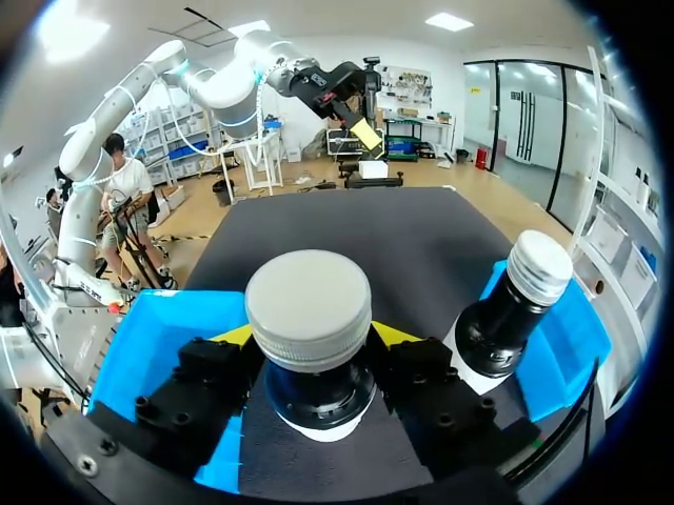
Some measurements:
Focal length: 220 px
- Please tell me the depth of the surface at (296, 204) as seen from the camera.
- 56.6 cm
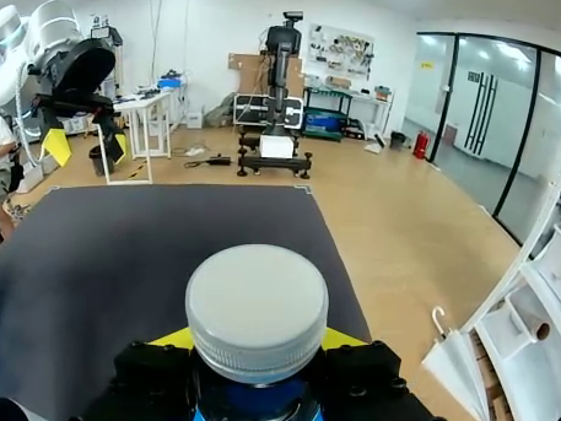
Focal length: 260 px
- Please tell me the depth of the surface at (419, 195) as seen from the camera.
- 250.8 cm
